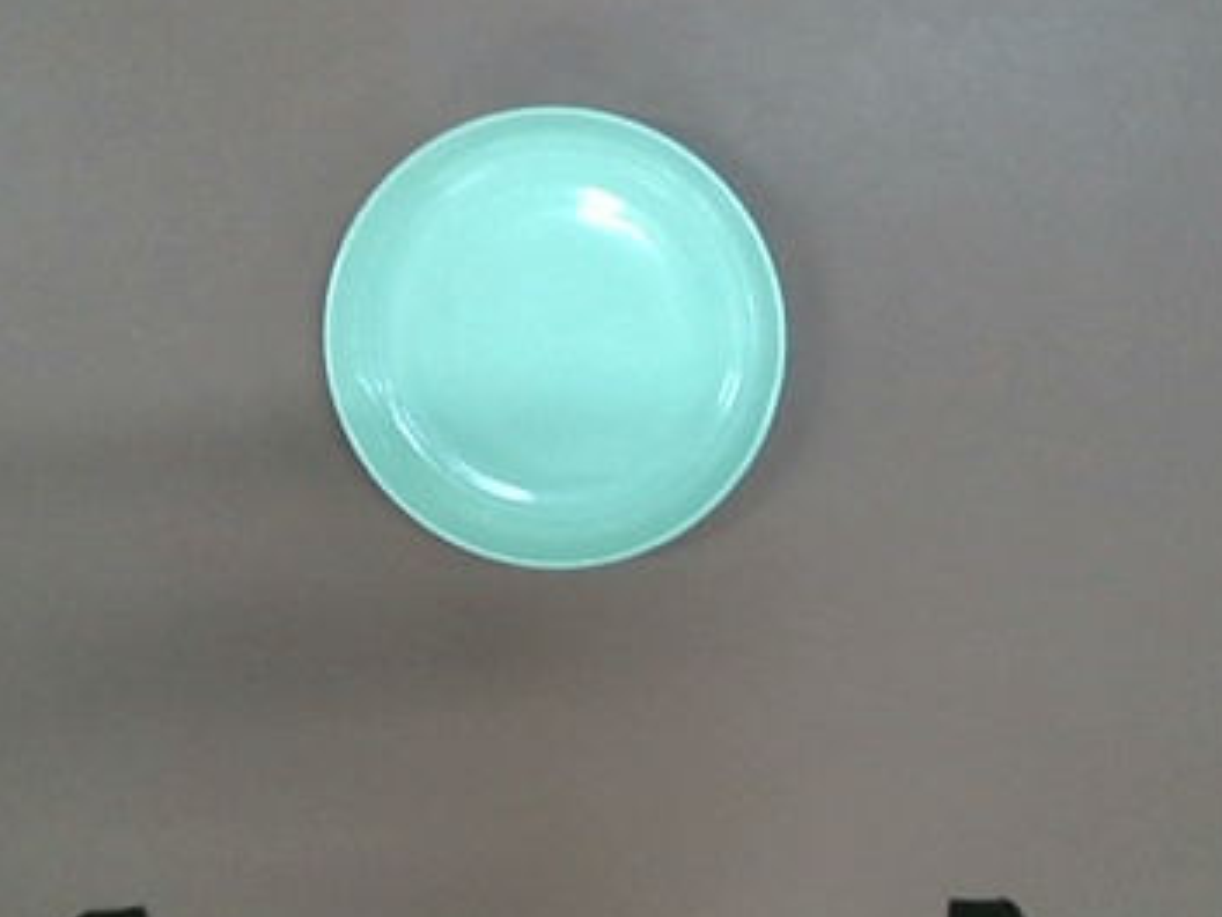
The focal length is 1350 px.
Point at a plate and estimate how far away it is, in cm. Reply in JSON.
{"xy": [550, 310], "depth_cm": 59.6}
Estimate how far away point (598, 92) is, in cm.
58.3
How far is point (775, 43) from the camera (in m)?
0.577
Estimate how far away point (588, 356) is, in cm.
59.9
